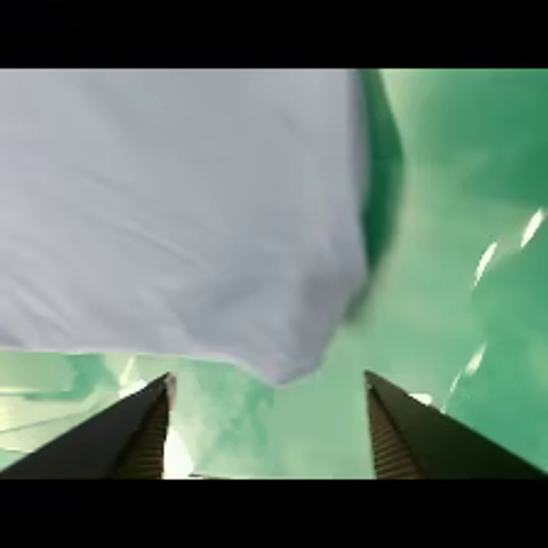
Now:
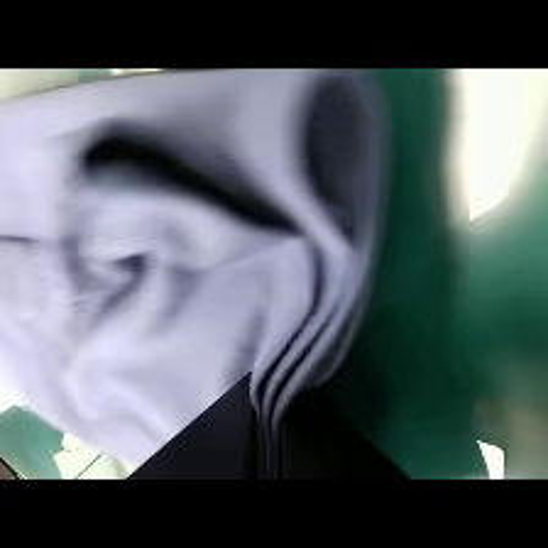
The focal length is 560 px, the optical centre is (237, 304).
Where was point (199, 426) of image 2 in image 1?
on the gripper
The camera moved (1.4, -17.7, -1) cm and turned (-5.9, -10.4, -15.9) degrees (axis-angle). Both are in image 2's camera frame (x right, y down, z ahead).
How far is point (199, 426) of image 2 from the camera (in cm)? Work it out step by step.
Match in image 1: it moves with the camera, so can't triangulate
Depth by eye ~ 12.6 cm
